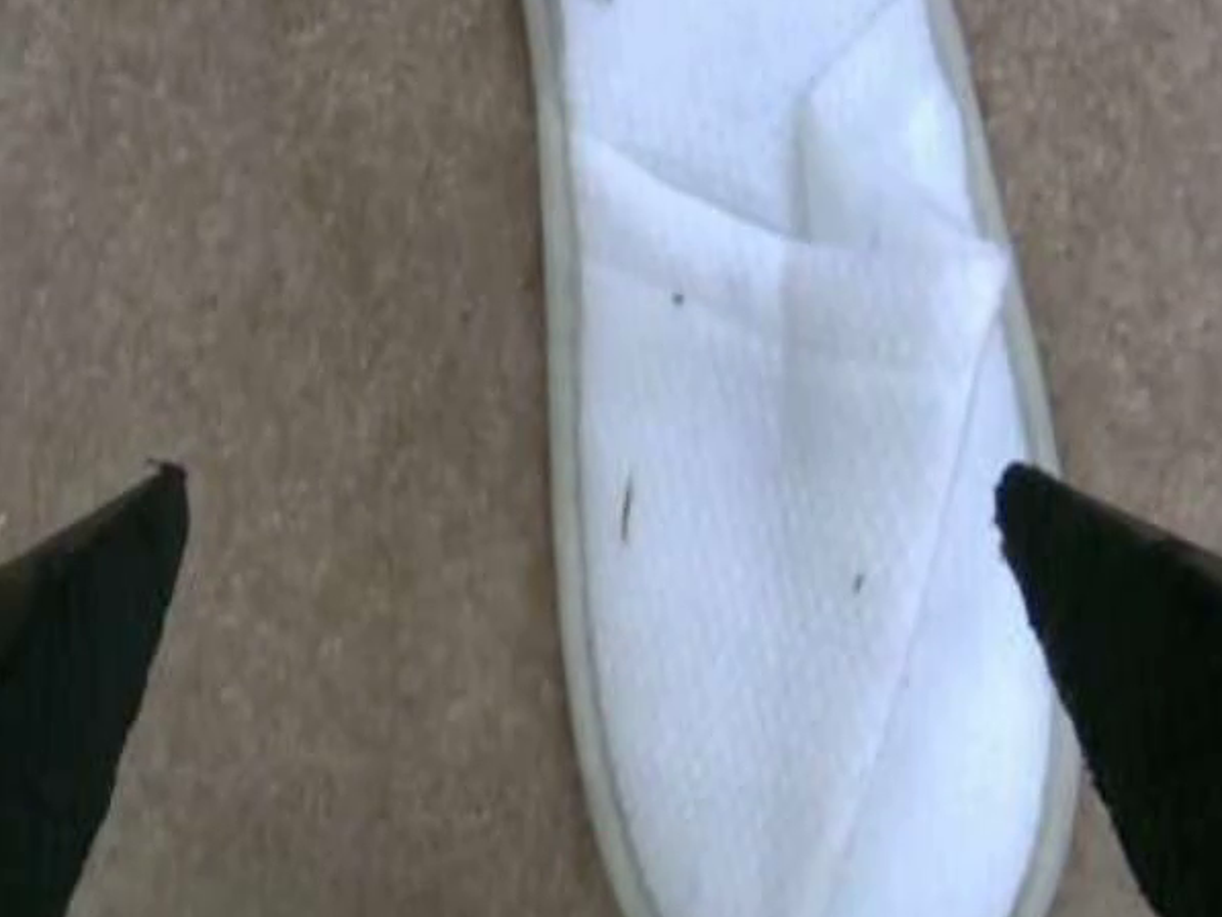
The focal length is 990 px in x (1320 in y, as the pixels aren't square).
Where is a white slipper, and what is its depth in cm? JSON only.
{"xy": [825, 750], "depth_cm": 20.7}
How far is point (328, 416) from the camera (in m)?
0.240
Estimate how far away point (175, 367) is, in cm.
24.2
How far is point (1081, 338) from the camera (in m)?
0.226
